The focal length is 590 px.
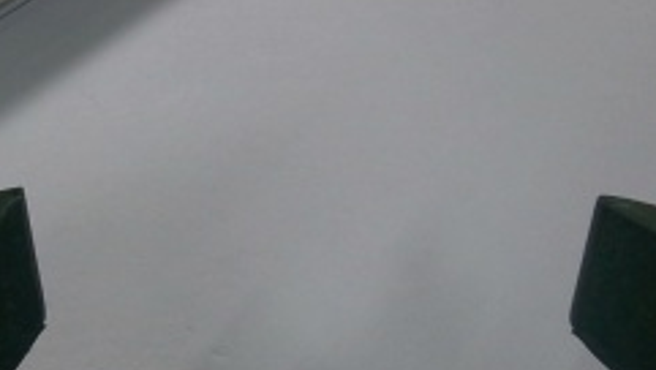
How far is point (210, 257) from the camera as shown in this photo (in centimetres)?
15.0

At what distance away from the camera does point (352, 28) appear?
209 millimetres

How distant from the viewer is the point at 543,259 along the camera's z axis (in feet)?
0.511

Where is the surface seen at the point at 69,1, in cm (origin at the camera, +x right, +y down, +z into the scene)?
(-9.5, -6.7, 21.3)

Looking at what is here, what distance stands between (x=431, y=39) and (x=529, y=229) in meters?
0.078

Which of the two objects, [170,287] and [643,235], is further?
[170,287]

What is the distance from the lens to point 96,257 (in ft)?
0.487

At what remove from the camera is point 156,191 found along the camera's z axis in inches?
6.39

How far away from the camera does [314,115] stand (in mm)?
183

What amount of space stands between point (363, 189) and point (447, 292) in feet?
0.122

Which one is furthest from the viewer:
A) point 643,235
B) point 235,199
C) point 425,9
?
point 425,9

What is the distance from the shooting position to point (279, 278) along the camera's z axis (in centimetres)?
14.8

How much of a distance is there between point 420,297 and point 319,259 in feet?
0.088

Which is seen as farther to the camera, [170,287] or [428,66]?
[428,66]

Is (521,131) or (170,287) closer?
(170,287)

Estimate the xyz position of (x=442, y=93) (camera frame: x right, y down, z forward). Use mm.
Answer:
(35, -28, 191)

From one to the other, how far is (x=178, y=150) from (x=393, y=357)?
0.085 meters

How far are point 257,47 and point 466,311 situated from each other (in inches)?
4.37

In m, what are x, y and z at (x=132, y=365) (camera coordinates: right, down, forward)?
(-0.046, 0.042, 0.131)

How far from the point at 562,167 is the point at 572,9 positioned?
0.073m

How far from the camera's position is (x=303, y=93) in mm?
188

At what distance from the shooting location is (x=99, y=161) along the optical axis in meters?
0.168

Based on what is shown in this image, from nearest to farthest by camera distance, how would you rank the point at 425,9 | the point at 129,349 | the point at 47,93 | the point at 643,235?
the point at 643,235 < the point at 129,349 < the point at 47,93 < the point at 425,9
